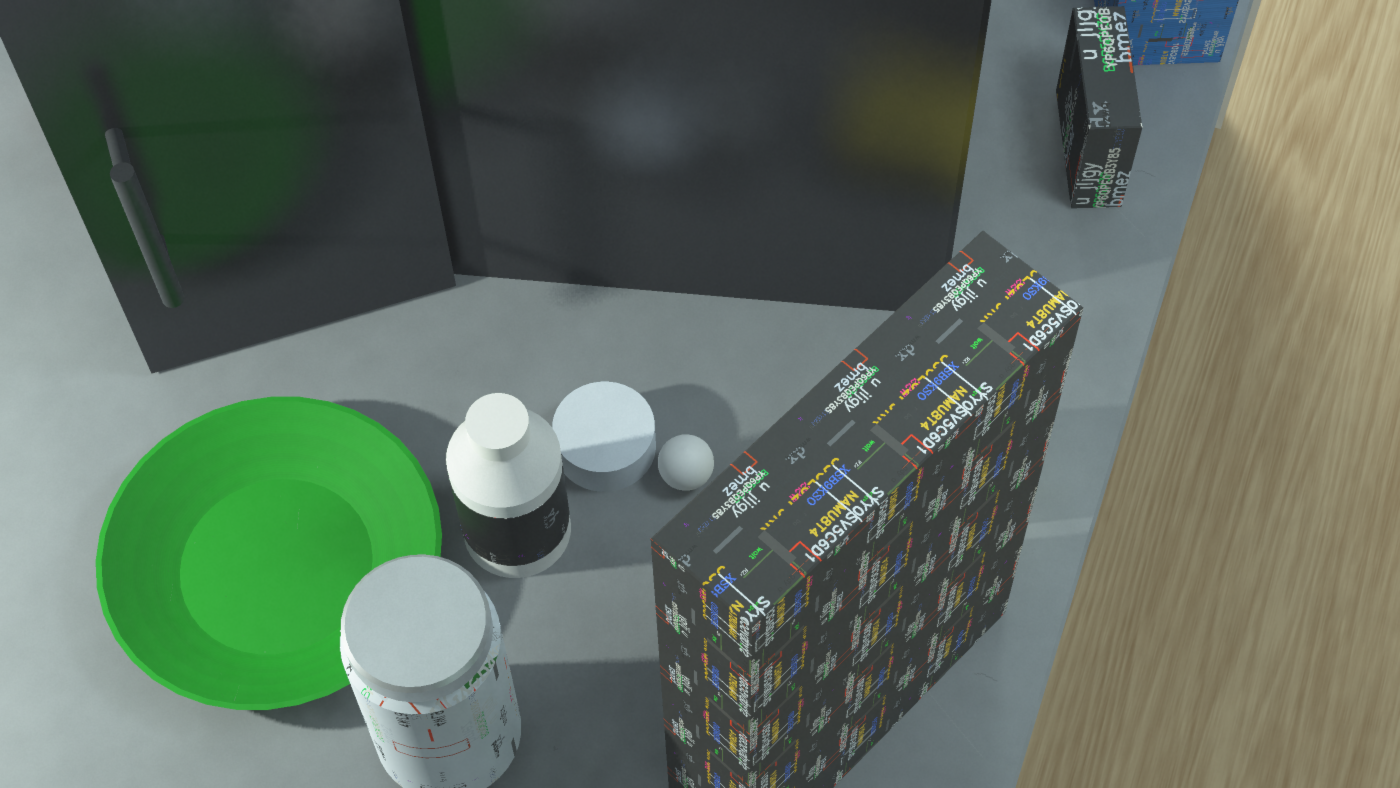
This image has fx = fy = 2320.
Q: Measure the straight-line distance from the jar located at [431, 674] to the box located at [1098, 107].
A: 0.48 meters
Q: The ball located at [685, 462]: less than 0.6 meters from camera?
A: nope
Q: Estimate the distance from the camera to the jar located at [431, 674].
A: 1.01 meters
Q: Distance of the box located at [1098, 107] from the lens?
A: 1.23 meters
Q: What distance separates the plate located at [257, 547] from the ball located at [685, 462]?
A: 0.22 meters
